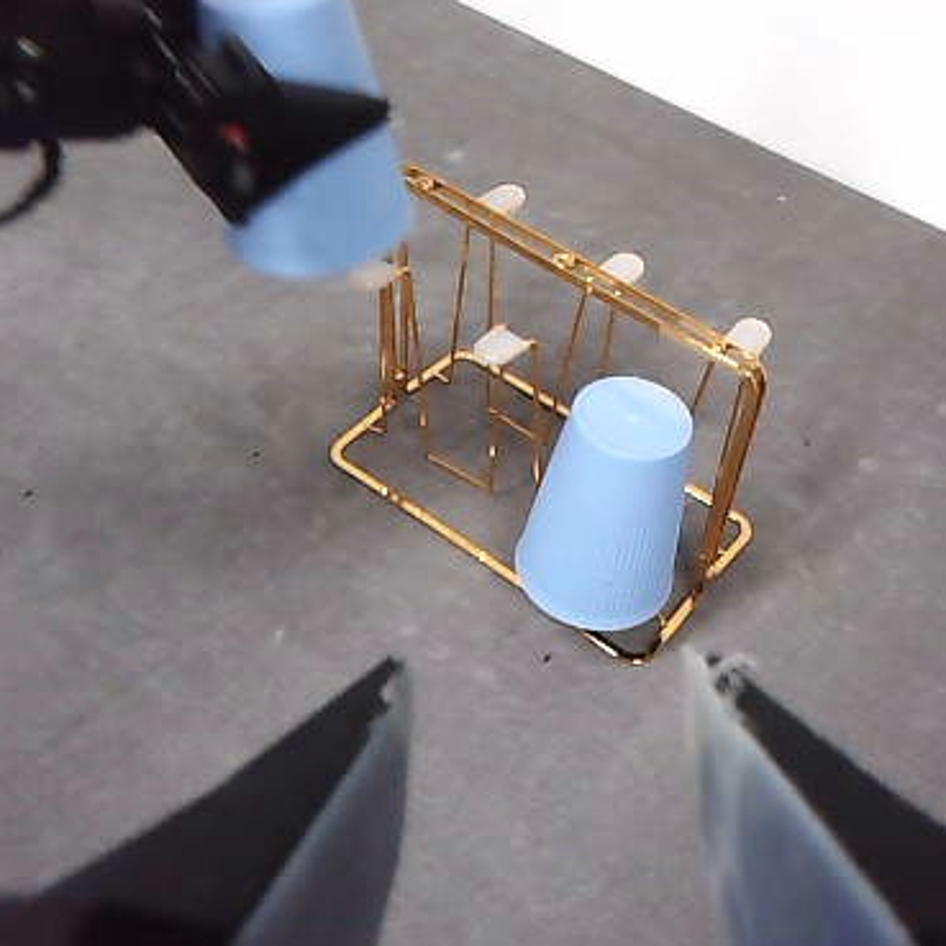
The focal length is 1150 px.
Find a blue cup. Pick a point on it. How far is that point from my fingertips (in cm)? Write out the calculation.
Where the fingertips would meet: pixel (570, 685), depth ≈ 13.4 cm
Blue cup: pixel (606, 519), depth ≈ 52.2 cm
Forward = object depth - fingertip depth = 52.2 - 13.4 = 38.8 cm
Right of the fingertips ≈ 1.6 cm
Down from the fingertips ≈ 0.0 cm
Straight-line distance = sqrt(forward^2 + right^2 + down^2) = sqrt(38.8^2 + 1.6^2 + 0.0^2) = 38.8 cm
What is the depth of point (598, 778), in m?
0.559
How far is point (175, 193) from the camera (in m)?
0.817
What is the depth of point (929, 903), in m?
0.081
